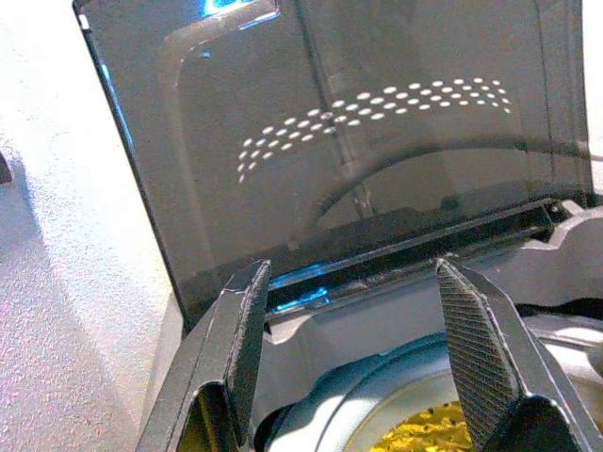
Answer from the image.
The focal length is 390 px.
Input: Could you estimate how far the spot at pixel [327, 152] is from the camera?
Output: 34.4 cm
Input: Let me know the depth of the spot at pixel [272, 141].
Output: 32.9 cm
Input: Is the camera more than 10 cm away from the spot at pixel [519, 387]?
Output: no
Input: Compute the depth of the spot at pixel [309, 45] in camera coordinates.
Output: 31.8 cm
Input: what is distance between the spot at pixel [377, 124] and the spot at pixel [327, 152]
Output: 5.3 cm
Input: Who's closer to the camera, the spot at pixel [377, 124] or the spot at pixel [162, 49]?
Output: the spot at pixel [162, 49]
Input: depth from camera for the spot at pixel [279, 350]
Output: 32.4 cm
